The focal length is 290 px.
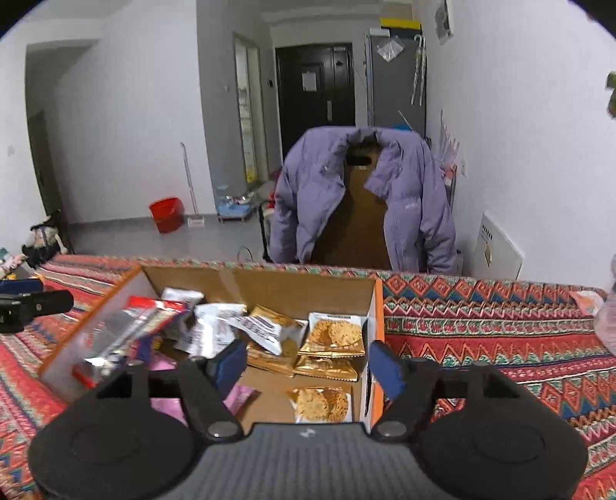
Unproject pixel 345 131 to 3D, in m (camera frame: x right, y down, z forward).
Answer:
(0.119, -0.500, 0.882)

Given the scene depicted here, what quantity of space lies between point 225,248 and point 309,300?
204.5 cm

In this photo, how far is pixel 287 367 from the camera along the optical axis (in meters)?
0.28

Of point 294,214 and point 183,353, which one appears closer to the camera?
point 183,353

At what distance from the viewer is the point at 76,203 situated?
2873 millimetres

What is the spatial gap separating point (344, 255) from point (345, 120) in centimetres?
362.2

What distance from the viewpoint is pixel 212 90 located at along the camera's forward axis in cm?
217.4

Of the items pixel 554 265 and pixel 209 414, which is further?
pixel 554 265

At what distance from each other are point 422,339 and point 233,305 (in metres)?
0.22

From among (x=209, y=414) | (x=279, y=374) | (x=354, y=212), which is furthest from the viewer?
(x=354, y=212)

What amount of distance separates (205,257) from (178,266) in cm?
190.2

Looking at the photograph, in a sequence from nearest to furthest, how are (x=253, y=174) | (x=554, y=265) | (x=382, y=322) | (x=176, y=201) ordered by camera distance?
(x=382, y=322), (x=554, y=265), (x=176, y=201), (x=253, y=174)

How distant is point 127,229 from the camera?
110.79 inches

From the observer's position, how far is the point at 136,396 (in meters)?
0.06

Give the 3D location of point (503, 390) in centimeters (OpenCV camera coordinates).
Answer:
(6.0, 3.5, 6.9)

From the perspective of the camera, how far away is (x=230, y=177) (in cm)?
285.0

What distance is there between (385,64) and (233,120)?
169.6 centimetres

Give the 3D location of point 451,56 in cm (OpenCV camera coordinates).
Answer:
(88.9, -139.4, 122.6)

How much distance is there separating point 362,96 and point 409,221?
3674 millimetres

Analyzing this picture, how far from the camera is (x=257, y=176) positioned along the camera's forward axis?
12.174 feet

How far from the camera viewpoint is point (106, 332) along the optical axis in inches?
9.90

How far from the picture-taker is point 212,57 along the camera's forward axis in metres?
2.02

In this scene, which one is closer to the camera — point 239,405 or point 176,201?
point 239,405
